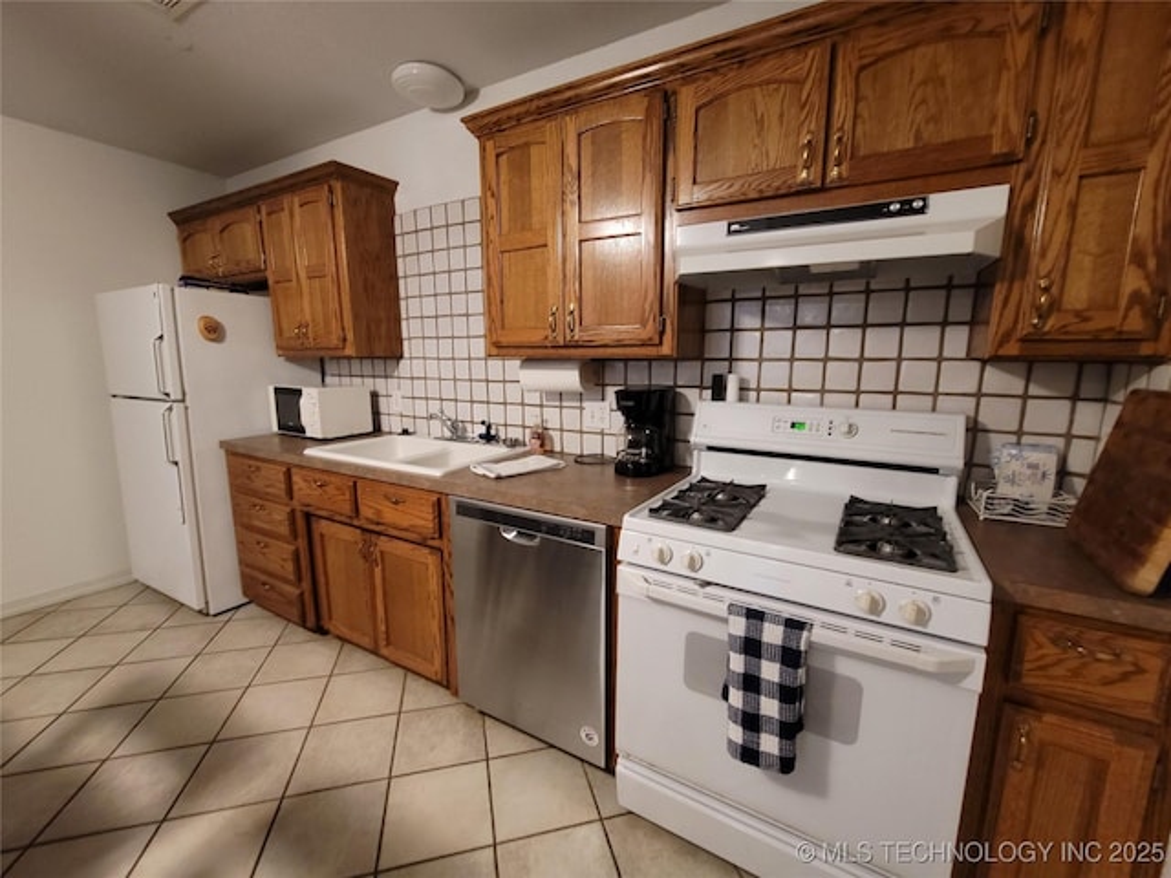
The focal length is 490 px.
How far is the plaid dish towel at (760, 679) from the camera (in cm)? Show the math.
Endpoints: (770, 611), (758, 769)
Real size ~ 35.4 cm
Size in pixels = sqrt((770 - 758)**2 + (769 - 611)**2) = 158 px
Depth = focal length * real size / size in pixels = 490 * 35.4 / 158 = 109.8 cm
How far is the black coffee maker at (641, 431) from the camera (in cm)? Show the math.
Endpoints: (645, 386), (645, 476)
Real size ~ 32.7 cm
Size in pixels = 476 - 386 = 90 px
Depth = focal length * real size / size in pixels = 490 * 32.7 / 90 = 178.0 cm
